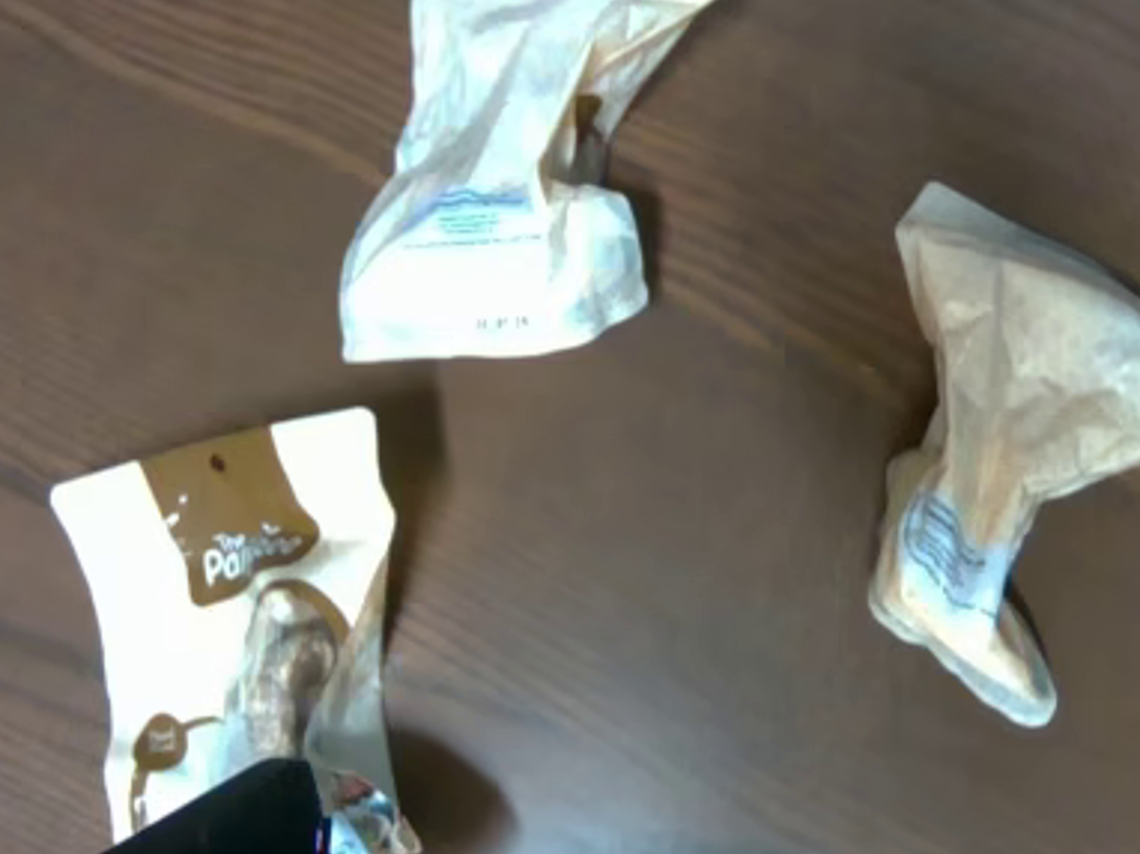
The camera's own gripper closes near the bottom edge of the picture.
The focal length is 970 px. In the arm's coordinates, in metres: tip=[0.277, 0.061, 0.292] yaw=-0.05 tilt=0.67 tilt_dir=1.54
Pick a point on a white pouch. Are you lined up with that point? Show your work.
White pouch: at (493, 261)
Going straight down, the gripper lands at: (703, 715)
Error right in the picture ≈ -0.084 m
Error up in the picture ≈ 0.172 m
Picture right, in the arm's axes = (cos(yaw), sin(yaw)) = (cos(-0.05), sin(-0.05)) = (0.999, -0.050)
Picture up, in the arm's axes = (-sin(yaw), cos(yaw)) = (0.050, 0.999)
Move = error right × picture right + error up × picture up = -0.084 × (0.999, -0.050) + 0.172 × (0.050, 0.999) = (-0.075, 0.176) m
Goal = tip + move = (0.277, 0.061) + (-0.075, 0.176) = (0.202, 0.237) m
Distance to move = √((-0.075)² + 0.176²) = 0.191 m
Lined up (within 0.02 m)? 0.191 ≥ 0.02, so no
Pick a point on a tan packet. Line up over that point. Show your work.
Tan packet: at (228, 533)
Going straight down, the gripper lands at: (703, 715)
Error right in the picture ≈ -0.193 m
Error up in the picture ≈ 0.069 m
Picture right, in the arm's axes = (cos(yaw), sin(yaw)) = (cos(-0.05), sin(-0.05)) = (0.999, -0.050)
Picture up, in the arm's axes = (-sin(yaw), cos(yaw)) = (0.050, 0.999)
Move = error right × picture right + error up × picture up = -0.193 × (0.999, -0.050) + 0.069 × (0.050, 0.999) = (-0.189, 0.079) m
Goal = tip + move = (0.277, 0.061) + (-0.189, 0.079) = (0.088, 0.140) m
Distance to move = √((-0.189)² + 0.079²) = 0.205 m
Lined up already (within 0.02 m)? 0.205 ≥ 0.02, so no
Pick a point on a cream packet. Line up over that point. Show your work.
Cream packet: at (1084, 386)
Going straight down, the gripper lands at: (703, 715)
Error right in the picture ≈ 0.147 m
Error up in the picture ≈ 0.126 m
Picture right, in the arm's axes = (cos(yaw), sin(yaw)) = (cos(-0.05), sin(-0.05)) = (0.999, -0.050)
Picture up, in the arm's axes = (-sin(yaw), cos(yaw)) = (0.050, 0.999)
Move = error right × picture right + error up × picture up = 0.147 × (0.999, -0.050) + 0.126 × (0.050, 0.999) = (0.153, 0.119) m
Goal = tip + move = (0.277, 0.061) + (0.153, 0.119) = (0.430, 0.180) m
Distance to move = √(0.153² + 0.119²) = 0.194 m
Lined up already (within 0.02 m)? 0.194 ≥ 0.02, so no
